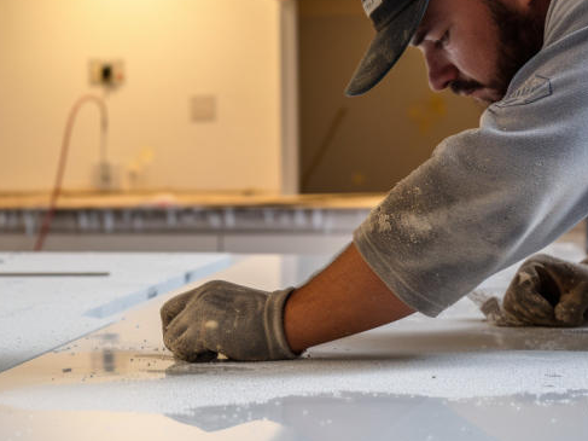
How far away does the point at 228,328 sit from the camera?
3.10ft

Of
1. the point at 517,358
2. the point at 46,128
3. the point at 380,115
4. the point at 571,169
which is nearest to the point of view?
the point at 571,169

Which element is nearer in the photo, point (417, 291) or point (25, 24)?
point (417, 291)

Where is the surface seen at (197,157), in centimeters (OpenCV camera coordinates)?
(-48, -31, 488)

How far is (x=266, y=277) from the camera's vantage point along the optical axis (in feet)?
5.61

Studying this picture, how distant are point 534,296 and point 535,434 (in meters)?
0.55

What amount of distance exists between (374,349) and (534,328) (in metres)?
0.26

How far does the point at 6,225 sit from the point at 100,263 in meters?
1.57

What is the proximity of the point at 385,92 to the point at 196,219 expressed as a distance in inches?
48.9

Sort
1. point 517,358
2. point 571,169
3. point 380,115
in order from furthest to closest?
point 380,115
point 517,358
point 571,169

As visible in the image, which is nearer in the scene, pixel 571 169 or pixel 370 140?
pixel 571 169

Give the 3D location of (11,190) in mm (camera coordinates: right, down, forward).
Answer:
(-1424, -154, 5041)

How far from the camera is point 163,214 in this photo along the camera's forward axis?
336 centimetres

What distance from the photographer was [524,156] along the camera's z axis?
0.78 metres

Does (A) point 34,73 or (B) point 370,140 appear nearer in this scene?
(B) point 370,140

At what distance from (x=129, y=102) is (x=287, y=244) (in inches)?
76.0

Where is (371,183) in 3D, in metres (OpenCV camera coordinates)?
(0.34, -0.17, 4.27)

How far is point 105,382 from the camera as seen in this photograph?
85 centimetres

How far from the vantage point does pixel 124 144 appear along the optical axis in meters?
4.93

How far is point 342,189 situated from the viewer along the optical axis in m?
4.29

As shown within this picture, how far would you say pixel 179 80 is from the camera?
16.0ft

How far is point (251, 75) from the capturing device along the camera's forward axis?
4804mm

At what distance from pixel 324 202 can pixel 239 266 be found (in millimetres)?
1715
